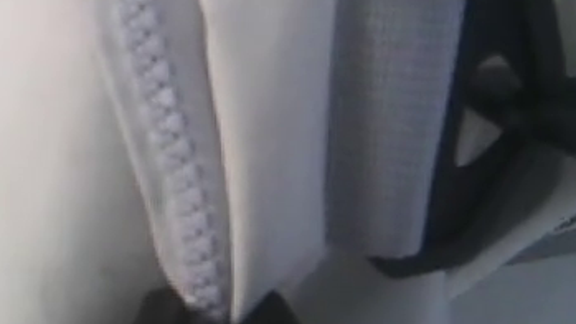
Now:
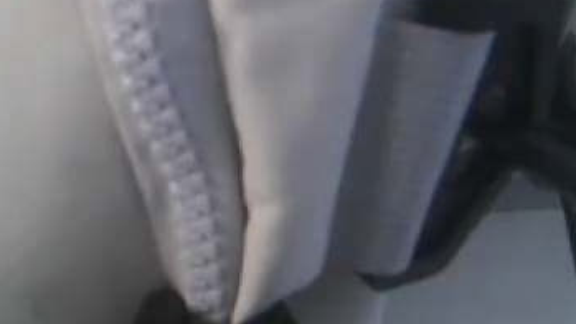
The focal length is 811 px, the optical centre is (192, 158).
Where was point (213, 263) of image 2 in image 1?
moved
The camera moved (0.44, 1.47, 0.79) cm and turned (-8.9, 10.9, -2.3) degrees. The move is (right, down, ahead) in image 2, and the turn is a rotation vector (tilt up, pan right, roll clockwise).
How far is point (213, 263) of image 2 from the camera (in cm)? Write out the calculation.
Same point in image 1: it moved, so can't triangulate
Estimated depth ≈ 10.9 cm
